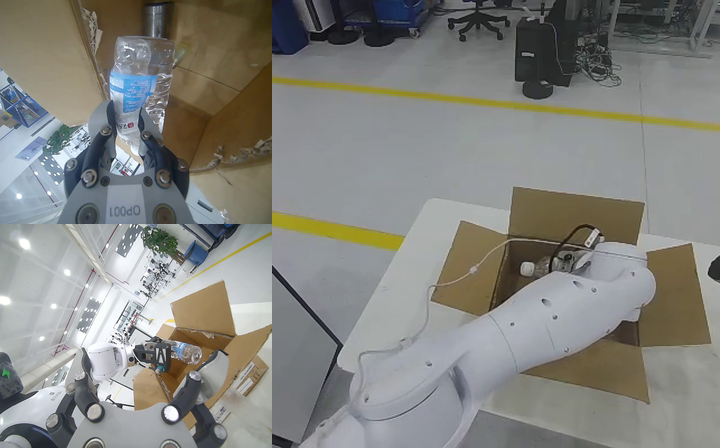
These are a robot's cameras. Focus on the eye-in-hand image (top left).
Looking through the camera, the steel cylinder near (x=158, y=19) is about 0.16 meters away.
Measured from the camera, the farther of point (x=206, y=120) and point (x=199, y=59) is point (x=206, y=120).
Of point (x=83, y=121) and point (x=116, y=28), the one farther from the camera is point (x=83, y=121).
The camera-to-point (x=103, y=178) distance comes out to 0.06 meters.
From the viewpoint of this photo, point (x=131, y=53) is 0.09 meters away.
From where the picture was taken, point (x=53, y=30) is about 0.10 meters away.
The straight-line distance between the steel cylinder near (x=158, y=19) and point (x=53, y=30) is 0.16 meters.
